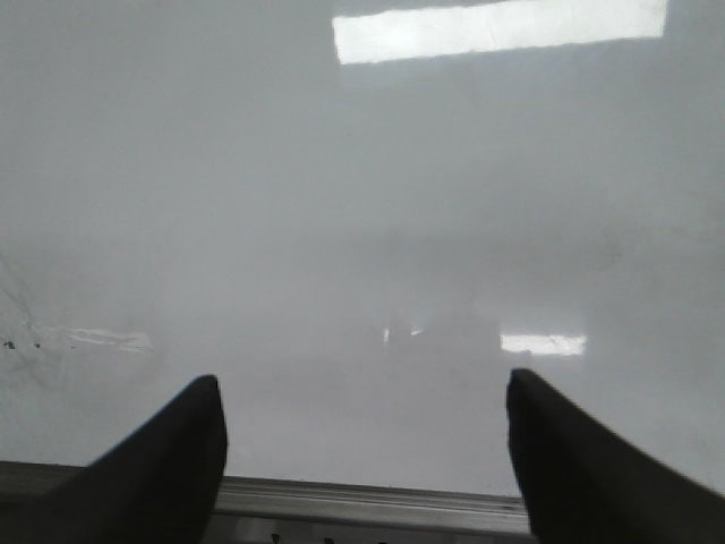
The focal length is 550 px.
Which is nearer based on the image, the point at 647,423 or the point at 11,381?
the point at 647,423

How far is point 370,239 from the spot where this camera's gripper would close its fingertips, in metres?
0.197

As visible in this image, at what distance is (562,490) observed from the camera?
0.087 m

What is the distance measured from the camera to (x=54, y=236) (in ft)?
1.115

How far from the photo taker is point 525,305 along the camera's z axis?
0.295 metres

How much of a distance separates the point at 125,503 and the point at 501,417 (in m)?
0.251

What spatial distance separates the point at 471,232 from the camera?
301 mm

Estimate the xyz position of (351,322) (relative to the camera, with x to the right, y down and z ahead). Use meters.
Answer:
(-0.009, 0.035, 0.309)

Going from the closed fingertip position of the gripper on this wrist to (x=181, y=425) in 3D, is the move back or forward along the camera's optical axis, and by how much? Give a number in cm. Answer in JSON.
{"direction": "back", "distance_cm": 2.7}

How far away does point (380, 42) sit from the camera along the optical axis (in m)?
0.310

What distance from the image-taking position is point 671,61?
28.6cm

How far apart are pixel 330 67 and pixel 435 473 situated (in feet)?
0.756

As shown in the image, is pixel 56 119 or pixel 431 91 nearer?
pixel 431 91

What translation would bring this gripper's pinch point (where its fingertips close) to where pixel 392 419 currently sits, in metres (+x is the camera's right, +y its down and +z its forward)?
(0.013, 0.055, 0.186)

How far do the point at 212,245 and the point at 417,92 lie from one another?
0.478 ft

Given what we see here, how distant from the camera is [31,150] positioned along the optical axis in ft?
1.127

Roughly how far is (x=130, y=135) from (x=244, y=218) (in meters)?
0.087

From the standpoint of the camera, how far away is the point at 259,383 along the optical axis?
316mm

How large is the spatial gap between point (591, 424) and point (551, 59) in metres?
0.253

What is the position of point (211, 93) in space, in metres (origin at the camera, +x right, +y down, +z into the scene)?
(-0.091, -0.097, 0.326)

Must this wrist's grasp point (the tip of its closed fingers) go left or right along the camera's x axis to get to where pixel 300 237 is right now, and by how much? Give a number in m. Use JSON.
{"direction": "left", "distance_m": 0.038}

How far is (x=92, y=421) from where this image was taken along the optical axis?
33.1 cm

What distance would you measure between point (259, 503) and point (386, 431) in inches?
3.20

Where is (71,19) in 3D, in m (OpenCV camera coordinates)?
(-0.180, -0.146, 0.341)
